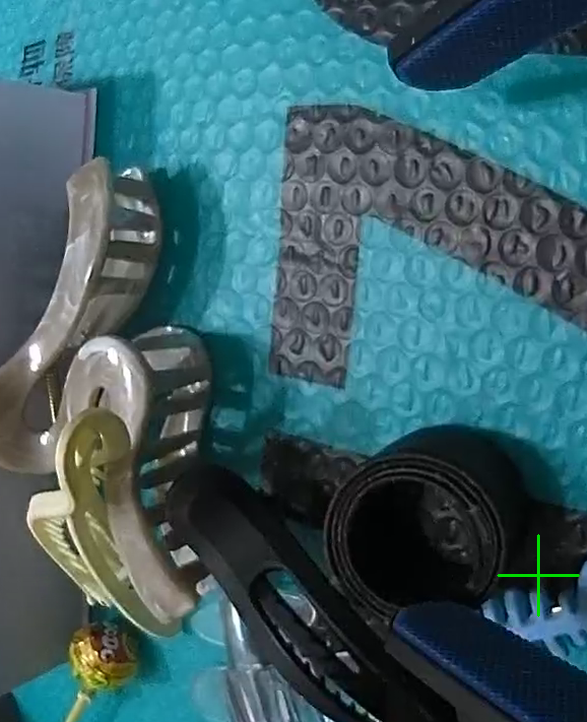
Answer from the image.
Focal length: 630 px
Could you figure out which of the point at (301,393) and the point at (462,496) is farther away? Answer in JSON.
{"value": "point at (301,393)"}
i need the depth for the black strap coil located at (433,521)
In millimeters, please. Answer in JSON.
{"value_mm": 147}
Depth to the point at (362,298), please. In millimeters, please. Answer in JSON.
{"value_mm": 149}
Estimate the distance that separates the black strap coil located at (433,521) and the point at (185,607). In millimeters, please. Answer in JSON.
{"value_mm": 67}
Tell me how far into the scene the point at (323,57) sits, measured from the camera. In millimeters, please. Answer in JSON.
{"value_mm": 144}
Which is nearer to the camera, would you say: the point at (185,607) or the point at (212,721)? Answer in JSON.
{"value": "point at (185,607)"}
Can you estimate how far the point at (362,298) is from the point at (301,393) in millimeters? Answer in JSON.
{"value_mm": 30}
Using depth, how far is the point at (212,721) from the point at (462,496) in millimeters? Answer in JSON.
{"value_mm": 135}
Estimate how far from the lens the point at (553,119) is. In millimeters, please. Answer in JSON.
{"value_mm": 119}
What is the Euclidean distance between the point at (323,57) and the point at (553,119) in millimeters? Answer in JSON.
{"value_mm": 60}
